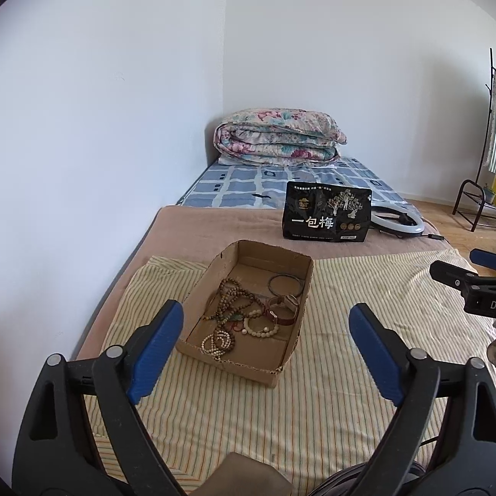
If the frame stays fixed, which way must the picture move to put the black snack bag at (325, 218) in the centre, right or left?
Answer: left
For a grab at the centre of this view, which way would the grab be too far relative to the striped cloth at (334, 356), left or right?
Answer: left
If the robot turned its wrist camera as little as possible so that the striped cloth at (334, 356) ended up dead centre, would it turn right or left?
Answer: right
